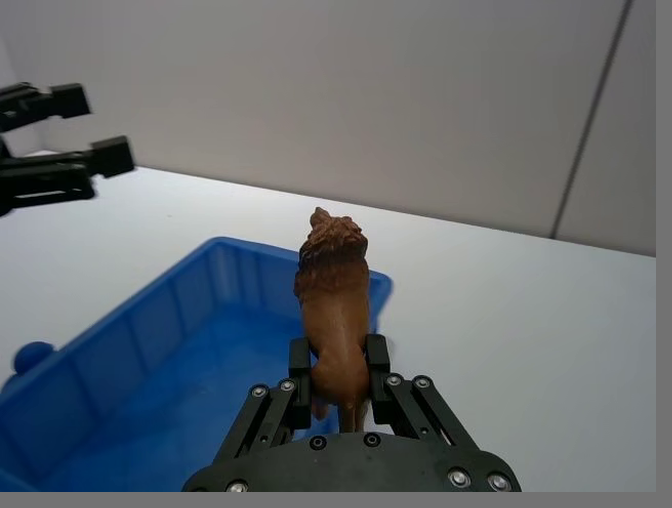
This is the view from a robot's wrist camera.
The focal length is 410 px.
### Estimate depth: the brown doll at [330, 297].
Around 163 mm.

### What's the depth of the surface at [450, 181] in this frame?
542 mm, roughly.

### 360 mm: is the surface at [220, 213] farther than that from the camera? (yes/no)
yes

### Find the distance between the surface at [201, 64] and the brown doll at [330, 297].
It's about 556 mm.

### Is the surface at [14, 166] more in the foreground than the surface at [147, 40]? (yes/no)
yes

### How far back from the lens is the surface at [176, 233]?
534 mm or so.

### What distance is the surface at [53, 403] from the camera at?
253 mm, roughly.

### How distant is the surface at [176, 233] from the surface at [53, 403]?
~306 mm

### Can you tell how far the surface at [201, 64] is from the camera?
597 mm from the camera.

